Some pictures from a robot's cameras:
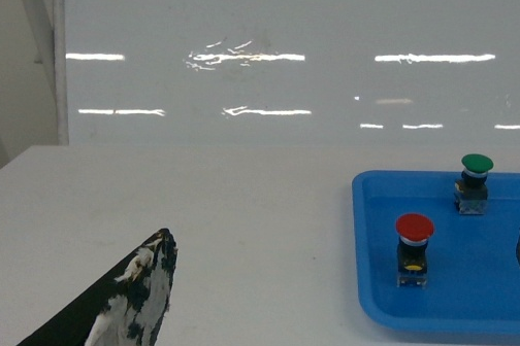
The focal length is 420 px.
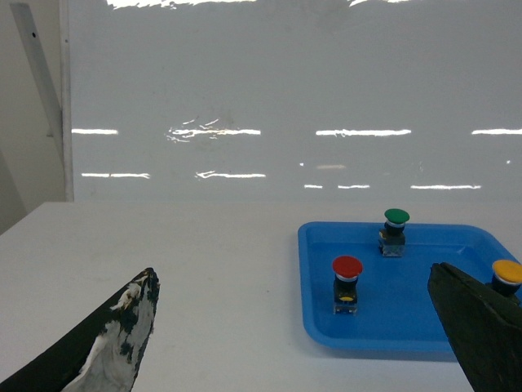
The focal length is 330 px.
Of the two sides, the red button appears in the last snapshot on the right.
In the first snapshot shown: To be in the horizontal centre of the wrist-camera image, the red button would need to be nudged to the left.
